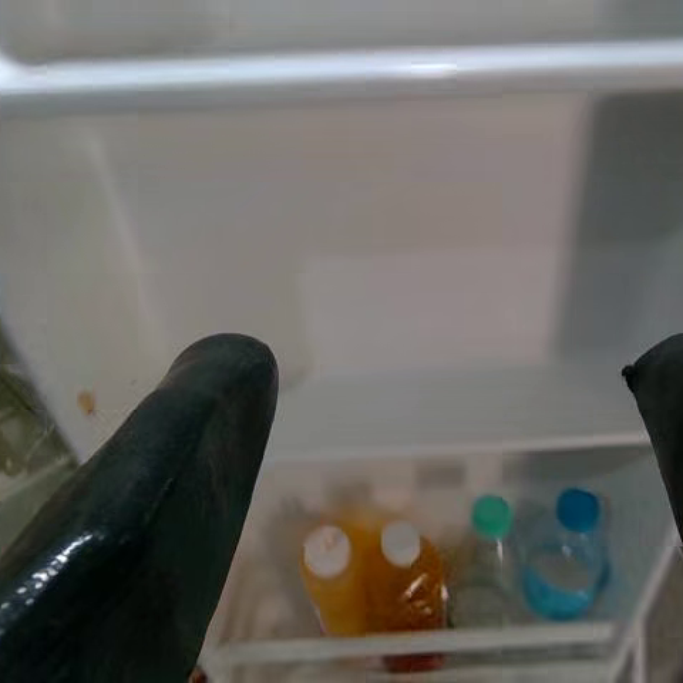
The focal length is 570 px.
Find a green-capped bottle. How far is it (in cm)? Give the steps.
Position in the image: (490, 531)
Endpoints: (457, 561), (511, 561)
Span in the image = 511 - 457 = 54 px
Physical span: about 4.4 cm
Depth = focal length * physical span / span in the image = 570 * 4.4 / 54 = 46.4 cm
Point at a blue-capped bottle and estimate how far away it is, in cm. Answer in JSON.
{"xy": [568, 552], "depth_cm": 42.4}
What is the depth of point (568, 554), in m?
0.423
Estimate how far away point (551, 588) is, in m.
0.429
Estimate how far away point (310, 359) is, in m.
0.324
